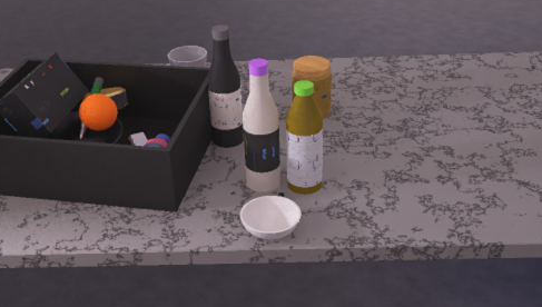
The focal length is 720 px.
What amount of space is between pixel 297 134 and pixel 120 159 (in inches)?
11.39

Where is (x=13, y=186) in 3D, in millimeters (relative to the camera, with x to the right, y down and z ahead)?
(-444, 57, 1236)

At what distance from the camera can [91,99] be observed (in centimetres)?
124.8

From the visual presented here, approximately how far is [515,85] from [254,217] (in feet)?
2.315

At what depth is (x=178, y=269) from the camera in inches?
87.23

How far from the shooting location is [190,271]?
7.236 ft

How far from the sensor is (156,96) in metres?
1.429

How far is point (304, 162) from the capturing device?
47.04 inches

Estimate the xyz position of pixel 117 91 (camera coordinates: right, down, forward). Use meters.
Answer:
(-0.293, -0.117, 1.360)

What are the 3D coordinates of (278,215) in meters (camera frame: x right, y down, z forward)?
(0.012, 0.100, 1.171)

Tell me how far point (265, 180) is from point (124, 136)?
339mm

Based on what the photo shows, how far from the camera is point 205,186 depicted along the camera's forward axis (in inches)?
49.54

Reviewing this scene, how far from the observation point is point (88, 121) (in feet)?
4.105

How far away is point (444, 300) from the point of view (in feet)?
6.813

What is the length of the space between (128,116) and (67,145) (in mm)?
312

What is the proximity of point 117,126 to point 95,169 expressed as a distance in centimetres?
20.2

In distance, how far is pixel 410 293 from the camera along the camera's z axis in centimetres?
210.6
